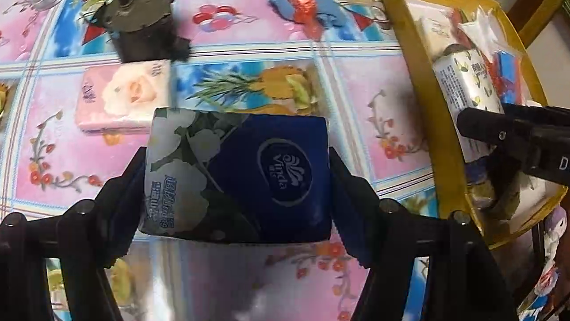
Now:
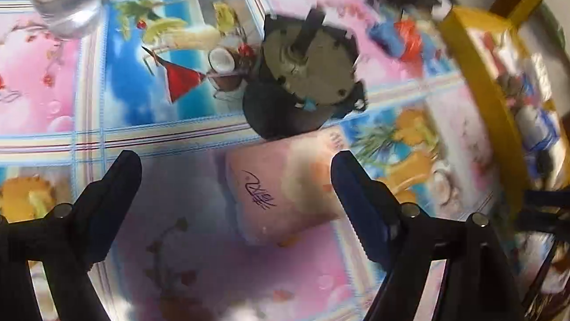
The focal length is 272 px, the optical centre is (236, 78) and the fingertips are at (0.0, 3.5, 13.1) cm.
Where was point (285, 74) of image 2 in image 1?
[113, 16]
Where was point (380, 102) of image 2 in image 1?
[249, 55]
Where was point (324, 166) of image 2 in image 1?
[137, 84]
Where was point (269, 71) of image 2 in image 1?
[104, 14]
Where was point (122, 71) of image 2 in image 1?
[63, 27]
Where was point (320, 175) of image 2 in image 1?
[132, 89]
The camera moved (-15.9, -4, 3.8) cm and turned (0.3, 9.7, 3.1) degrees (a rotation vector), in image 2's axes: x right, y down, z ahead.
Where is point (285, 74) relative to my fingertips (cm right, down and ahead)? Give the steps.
Match in image 1: (113, 16)
Lens distortion: too large to triangulate
Depth: about 13.9 cm
Right of the camera = (x - centre x) * depth / focal length = (285 - 236) * 13.9 / 272 = 2.5 cm
Down from the camera = (y - centre y) * depth / focal length = (74 - 78) * 13.9 / 272 = -0.2 cm
From the fingertips = (right, down, depth) - fingertips = (2.5, -0.2, 13.9) - (0.0, 3.5, 13.1) = (2.5, -3.7, 0.8) cm
Between the fingers? no
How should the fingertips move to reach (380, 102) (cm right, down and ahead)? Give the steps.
Match in image 1: (249, 55)
Lens distortion: too large to triangulate
Depth: about 21.3 cm
Right of the camera: about 12.5 cm
Down from the camera: about 2.1 cm
From the fingertips = (right, down, depth) - fingertips = (12.5, 2.1, 21.3) - (0.0, 3.5, 13.1) = (12.5, -1.4, 8.2) cm
Between the fingers? no
